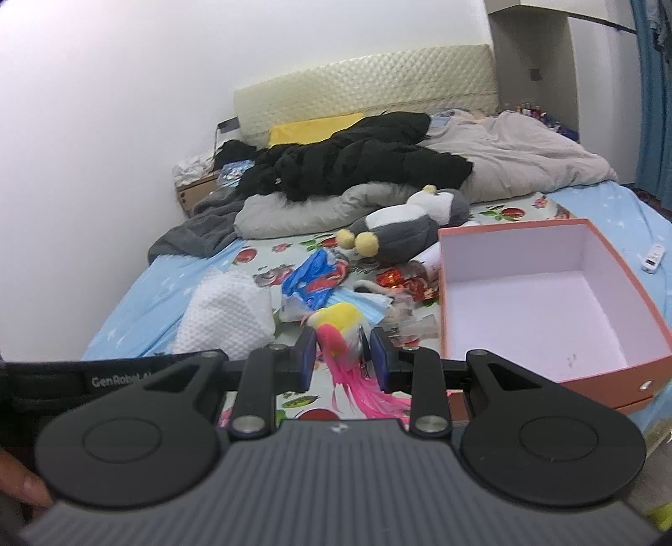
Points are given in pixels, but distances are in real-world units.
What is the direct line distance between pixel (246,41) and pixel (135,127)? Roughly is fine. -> Straight-line distance, pixel (246,41) to pixel (135,127): 1.0 m.
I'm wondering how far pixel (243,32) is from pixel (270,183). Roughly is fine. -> Pixel (243,32) lies at a distance from pixel (270,183) of about 1.6 m.
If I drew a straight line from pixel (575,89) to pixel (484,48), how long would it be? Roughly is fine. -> Pixel (484,48) lies at a distance from pixel (575,89) of about 0.7 m.
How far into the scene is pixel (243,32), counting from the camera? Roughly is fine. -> The depth of pixel (243,32) is 1.7 m.
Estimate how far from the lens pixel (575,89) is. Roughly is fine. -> Along the camera's viewing axis, pixel (575,89) is 1.3 m out.
